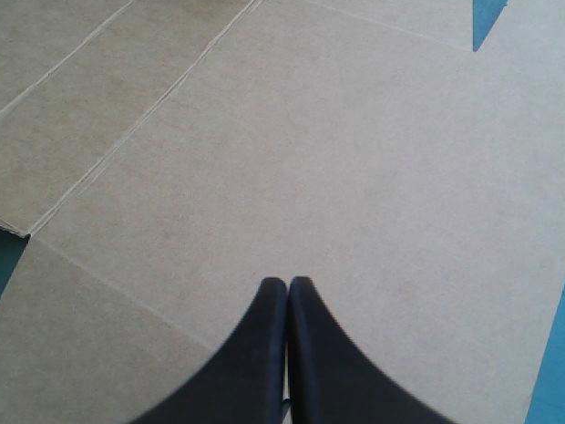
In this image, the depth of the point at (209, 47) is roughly 35 cm.
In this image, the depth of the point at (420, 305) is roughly 25 cm.
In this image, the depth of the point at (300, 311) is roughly 10 cm.
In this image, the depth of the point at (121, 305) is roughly 25 cm.
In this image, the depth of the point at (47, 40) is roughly 36 cm.
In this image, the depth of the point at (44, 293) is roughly 26 cm.
